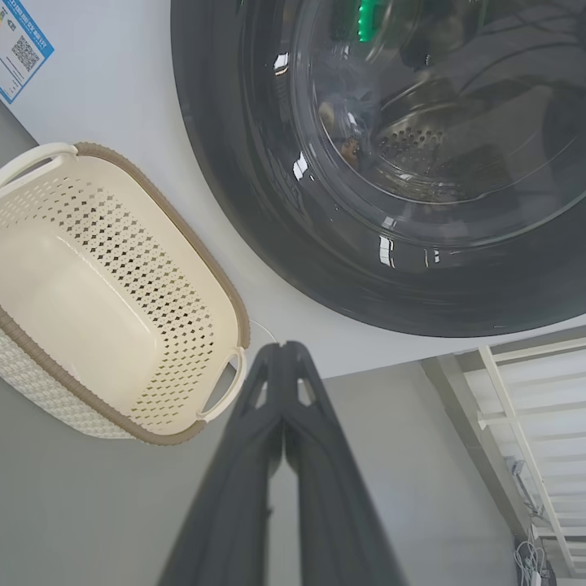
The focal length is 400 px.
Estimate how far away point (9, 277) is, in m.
0.409
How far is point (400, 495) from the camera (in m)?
1.011
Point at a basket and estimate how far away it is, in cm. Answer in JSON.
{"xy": [89, 302], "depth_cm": 47.8}
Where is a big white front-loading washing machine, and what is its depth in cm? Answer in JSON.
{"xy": [461, 173], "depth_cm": 36.5}
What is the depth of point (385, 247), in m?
0.394
